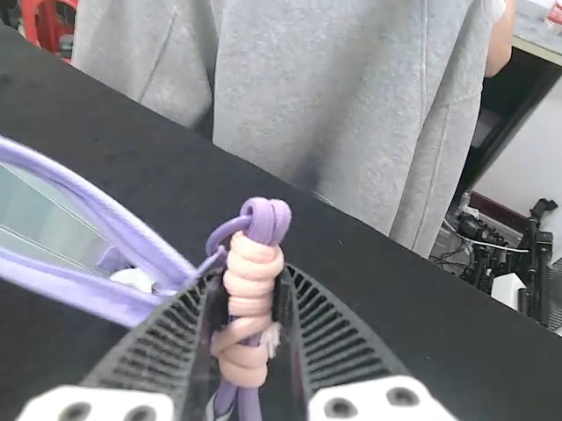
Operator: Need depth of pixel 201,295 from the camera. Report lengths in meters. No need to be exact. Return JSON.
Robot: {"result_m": 0.12}
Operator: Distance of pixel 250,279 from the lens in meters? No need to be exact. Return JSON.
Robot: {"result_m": 0.12}
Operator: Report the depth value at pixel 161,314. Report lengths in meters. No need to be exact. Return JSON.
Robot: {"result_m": 0.11}
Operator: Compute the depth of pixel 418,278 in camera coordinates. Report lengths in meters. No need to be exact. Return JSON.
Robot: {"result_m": 0.38}
